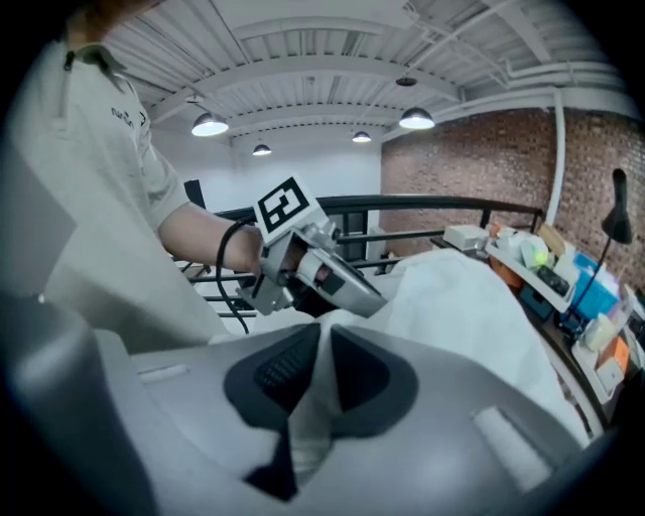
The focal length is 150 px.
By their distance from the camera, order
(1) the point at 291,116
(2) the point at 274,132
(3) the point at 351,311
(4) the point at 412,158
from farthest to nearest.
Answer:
1. (2) the point at 274,132
2. (4) the point at 412,158
3. (1) the point at 291,116
4. (3) the point at 351,311

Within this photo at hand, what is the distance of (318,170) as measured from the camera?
5143 mm

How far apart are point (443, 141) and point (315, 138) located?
13.056ft

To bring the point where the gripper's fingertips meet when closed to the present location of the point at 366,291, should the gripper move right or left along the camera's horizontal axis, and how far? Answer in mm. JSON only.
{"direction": "right", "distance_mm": 44}

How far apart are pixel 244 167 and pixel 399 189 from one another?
5.464 meters

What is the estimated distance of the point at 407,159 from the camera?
12.203 feet

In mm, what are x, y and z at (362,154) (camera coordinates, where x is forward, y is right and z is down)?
(5021, 1414, -3569)

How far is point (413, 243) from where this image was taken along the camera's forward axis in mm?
4050

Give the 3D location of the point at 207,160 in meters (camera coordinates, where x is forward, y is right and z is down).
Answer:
(3.599, -3.639, -2.786)

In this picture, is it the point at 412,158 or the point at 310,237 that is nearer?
the point at 310,237

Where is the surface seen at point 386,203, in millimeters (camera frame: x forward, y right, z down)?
(719, 315, -240)

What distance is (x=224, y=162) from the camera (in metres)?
4.244

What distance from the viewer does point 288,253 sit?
147 millimetres

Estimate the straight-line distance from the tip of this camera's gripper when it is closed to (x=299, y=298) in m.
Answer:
0.065

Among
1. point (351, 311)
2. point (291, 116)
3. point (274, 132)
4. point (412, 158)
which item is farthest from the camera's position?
point (274, 132)

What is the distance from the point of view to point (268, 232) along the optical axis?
0.145 metres

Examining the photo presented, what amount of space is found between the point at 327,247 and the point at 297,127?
5988mm

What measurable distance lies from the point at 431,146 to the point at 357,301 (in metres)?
4.347

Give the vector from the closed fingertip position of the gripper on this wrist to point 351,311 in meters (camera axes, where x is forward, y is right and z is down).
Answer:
(0.020, 0.031, 0.001)

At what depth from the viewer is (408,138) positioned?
11.188 ft

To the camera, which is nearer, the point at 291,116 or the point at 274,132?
the point at 291,116

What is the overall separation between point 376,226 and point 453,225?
399.0cm

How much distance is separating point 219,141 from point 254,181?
1874mm

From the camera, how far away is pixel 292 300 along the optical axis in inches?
6.45

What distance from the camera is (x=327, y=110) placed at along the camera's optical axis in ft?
9.787

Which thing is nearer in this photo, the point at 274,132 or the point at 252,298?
the point at 252,298
